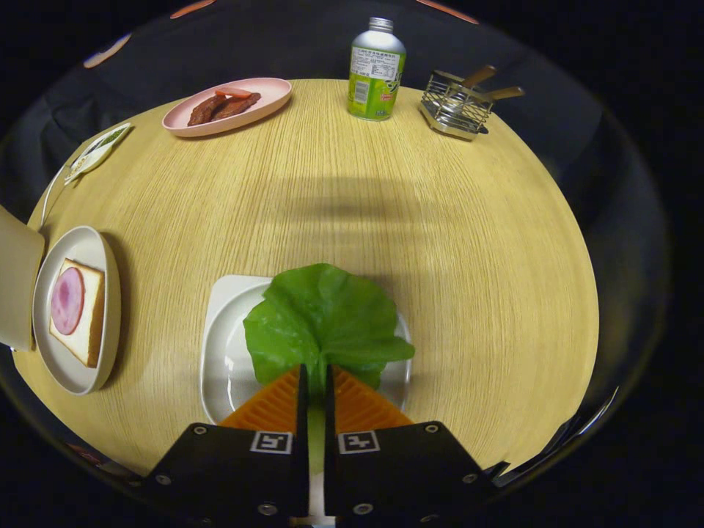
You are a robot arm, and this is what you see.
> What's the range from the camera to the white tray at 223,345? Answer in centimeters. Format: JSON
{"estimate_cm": 14.3}
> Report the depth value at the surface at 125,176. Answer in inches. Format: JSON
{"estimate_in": 7.8}
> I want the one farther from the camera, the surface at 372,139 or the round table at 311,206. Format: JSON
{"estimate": "surface at 372,139"}
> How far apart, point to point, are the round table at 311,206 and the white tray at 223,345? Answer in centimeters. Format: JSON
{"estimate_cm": 14.5}
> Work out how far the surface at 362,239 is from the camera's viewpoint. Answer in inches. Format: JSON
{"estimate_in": 7.5}
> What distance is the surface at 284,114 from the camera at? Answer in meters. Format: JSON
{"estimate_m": 0.258}
